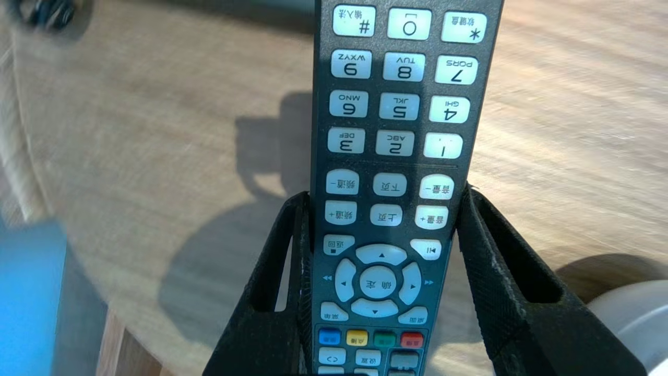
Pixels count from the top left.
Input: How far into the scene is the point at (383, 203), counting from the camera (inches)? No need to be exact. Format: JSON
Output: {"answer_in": 4}
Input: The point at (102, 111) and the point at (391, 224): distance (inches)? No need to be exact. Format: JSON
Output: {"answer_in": 6}
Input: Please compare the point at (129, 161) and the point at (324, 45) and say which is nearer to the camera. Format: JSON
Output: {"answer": "point at (324, 45)"}
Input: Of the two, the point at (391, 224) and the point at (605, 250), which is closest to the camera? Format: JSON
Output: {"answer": "point at (391, 224)"}
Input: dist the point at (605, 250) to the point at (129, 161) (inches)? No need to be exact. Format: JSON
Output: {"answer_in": 8}
